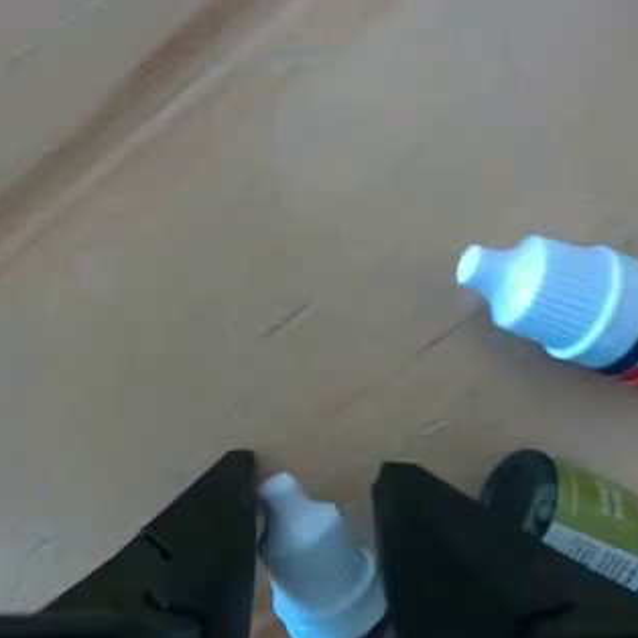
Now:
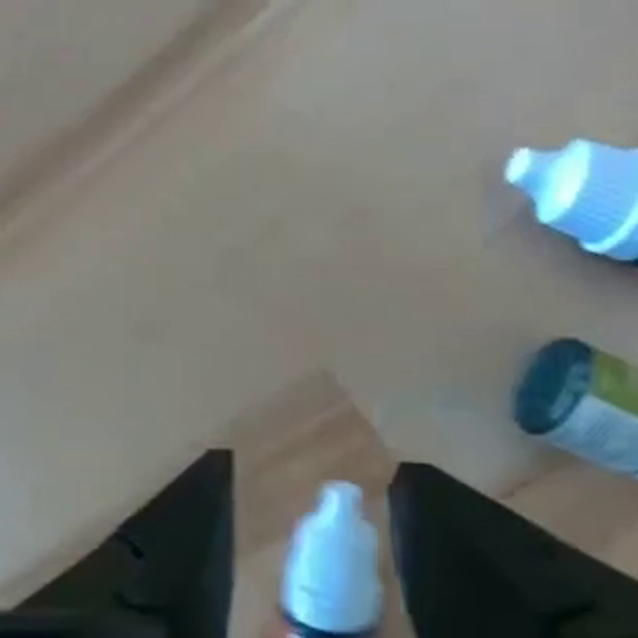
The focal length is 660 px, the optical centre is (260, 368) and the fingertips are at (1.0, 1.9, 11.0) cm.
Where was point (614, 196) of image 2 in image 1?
[577, 299]
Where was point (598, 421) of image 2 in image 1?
[572, 547]
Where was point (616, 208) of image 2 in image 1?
[580, 312]
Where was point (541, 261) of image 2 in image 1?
[500, 365]
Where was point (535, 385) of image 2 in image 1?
[499, 502]
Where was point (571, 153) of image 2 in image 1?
[527, 251]
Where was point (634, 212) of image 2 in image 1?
[601, 317]
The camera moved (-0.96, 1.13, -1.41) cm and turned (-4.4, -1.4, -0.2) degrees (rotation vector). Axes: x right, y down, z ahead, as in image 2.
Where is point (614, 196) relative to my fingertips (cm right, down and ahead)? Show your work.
In image 1: (577, 299)
Lens distortion: small
Without the rotation = (577, 299) rotated by (4.4, 1.4, 0.2) degrees = (601, 247)
Parallax in y = 247 - 196 = 51 px
Pixels from centre = 247 - 368 = -121 px
Depth = (focal length × move down - pixels from centre × move ahead) / parallax = (660 × 1.13 - (-121) × (-1.41)) / 51 = (745.8 - 170.61) / 51 = 575.19 / 51 = 11.3 cm
Right of the camera = (x - centre x) × depth / focal length = (614 - 260) × 11.3 / 660 = 6.1 cm
Down from the camera = (y - centre y) × depth / focal length = (196 - 368) × 11.3 / 660 = -2.9 cm
Offset = (right, down, depth) - fingertips = (6.1, -2.9, 11.3) - (1.0, 1.9, 11.0) = (5.1, -4.8, 0.3) cm
Between the fingers? no
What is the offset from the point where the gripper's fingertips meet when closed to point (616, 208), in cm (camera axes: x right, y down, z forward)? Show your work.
In image 1: (580, 312)
Lens distortion: small
Without the rotation = (580, 312) rotated by (4.4, 1.4, 0.2) degrees = (604, 261)
Parallax in y = 261 - 208 = 53 px
Pixels from centre = 261 - 368 = -107 px
Depth = (focal length × move down - pixels from centre × move ahead) / parallax = (660 × 1.13 - (-107) × (-1.41)) / 53 = (745.8 - 150.87) / 53 = 594.93 / 53 = 11.2 cm
Right of the camera = (x - centre x) × depth / focal length = (616 - 260) × 11.2 / 660 = 6.0 cm
Down from the camera = (y - centre y) × depth / focal length = (208 - 368) × 11.2 / 660 = -2.7 cm
Offset = (right, down, depth) - fingertips = (6.0, -2.7, 11.2) - (1.0, 1.9, 11.0) = (5.0, -4.6, 0.2) cm
Between the fingers? no
